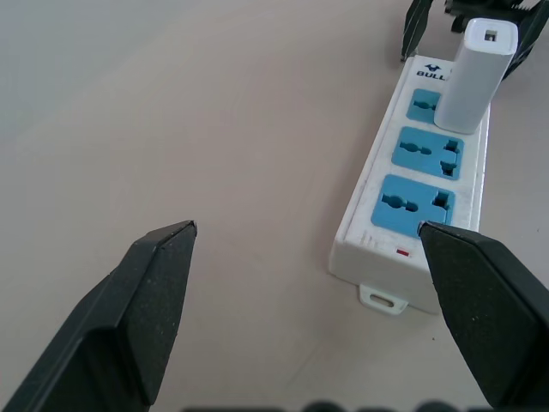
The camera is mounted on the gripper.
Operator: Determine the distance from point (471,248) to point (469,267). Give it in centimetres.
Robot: 0.4 centimetres
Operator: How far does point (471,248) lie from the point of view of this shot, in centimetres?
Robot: 7.6 centimetres
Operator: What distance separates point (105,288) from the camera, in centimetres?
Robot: 6.4 centimetres
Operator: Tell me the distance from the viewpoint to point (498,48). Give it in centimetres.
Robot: 15.5 centimetres
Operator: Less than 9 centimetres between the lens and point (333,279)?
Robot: no
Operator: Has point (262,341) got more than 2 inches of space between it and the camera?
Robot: yes
